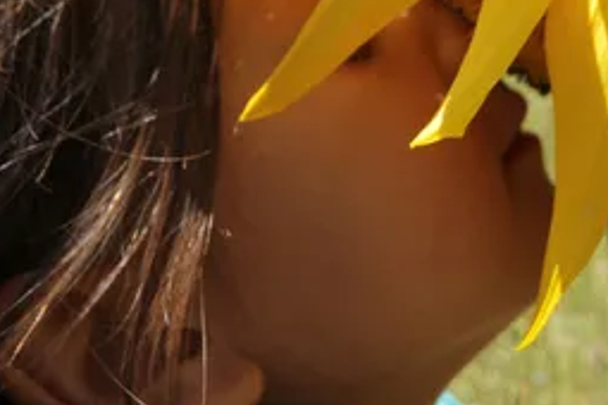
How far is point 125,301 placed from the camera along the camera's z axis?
28.9 inches

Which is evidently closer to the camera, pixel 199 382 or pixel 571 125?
pixel 571 125

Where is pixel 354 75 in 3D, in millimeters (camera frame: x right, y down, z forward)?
(26, -67, 740)

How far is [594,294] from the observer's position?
6.03ft

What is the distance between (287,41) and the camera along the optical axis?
0.74 metres

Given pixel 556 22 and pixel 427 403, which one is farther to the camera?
pixel 427 403

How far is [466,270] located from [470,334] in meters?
0.06

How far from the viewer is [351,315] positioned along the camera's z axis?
777 mm

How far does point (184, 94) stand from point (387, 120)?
11 centimetres

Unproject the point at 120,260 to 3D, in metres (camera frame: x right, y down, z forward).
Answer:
(-0.09, 0.03, 0.73)

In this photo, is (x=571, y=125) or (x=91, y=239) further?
(x=91, y=239)

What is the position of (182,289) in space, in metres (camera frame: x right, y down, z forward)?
(-0.06, 0.04, 0.72)

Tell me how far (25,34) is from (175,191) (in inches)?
4.4

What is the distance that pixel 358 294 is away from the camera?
772 mm

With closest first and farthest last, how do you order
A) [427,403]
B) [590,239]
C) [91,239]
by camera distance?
[590,239], [91,239], [427,403]

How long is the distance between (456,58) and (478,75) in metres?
0.22

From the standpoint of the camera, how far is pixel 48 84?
2.42ft

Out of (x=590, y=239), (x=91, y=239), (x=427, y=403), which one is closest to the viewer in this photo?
(x=590, y=239)

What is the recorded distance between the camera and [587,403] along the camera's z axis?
5.07 ft

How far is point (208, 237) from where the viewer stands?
73 centimetres

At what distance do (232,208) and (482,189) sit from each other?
0.45 feet

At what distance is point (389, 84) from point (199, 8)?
0.11 metres

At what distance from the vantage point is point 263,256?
767 mm
